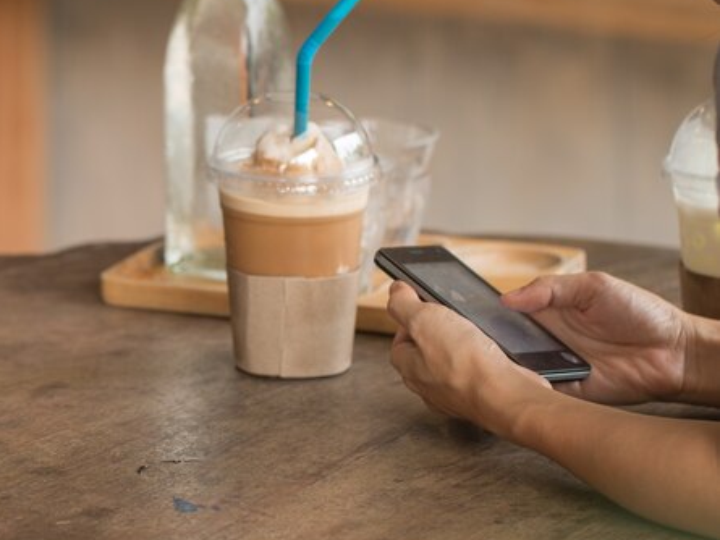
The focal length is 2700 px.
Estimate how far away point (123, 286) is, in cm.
172.0
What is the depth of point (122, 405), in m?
1.486
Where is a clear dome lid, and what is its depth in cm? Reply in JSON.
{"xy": [282, 123], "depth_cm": 155.5}
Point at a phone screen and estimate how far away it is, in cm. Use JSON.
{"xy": [482, 307], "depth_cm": 149.3}
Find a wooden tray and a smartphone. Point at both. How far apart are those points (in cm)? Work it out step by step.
Wooden tray: pixel (372, 307), depth ≈ 163.6 cm
Smartphone: pixel (482, 309), depth ≈ 149.1 cm
Difference in the image plane ≈ 5.2 cm
Depth difference = 163.6 − 149.1 = 14.5 cm
Total distance = √(difference in the image plane² + depth difference²) = √(5.2² + 14.5²) = 15.4 cm
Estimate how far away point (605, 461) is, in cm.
131.2
